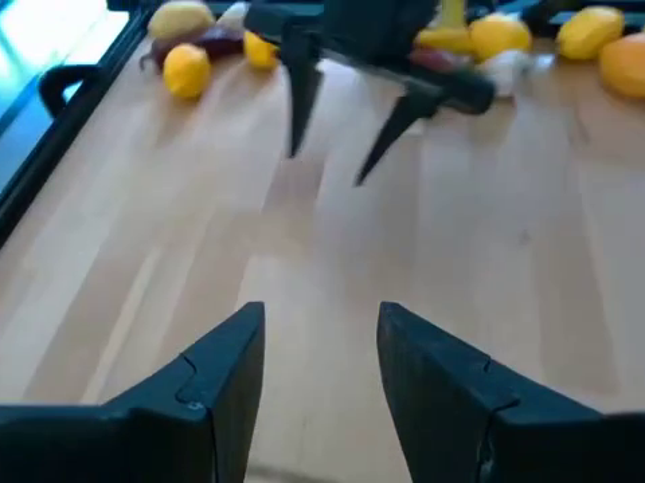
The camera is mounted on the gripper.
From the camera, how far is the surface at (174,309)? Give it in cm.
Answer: It's about 35.2 centimetres away.
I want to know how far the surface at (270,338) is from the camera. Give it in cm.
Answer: About 33.7 centimetres from the camera.
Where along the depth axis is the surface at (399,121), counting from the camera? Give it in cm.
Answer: That's 31.2 centimetres.
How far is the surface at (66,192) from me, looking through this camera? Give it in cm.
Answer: The camera is 42.6 centimetres from the surface at (66,192).
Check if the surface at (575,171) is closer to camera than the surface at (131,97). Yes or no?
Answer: Yes
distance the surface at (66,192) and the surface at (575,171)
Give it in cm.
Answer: 50.1 centimetres
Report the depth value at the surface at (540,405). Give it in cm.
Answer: About 6.0 centimetres from the camera.
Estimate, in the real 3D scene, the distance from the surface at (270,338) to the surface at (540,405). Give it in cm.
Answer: I get 29.1 centimetres.
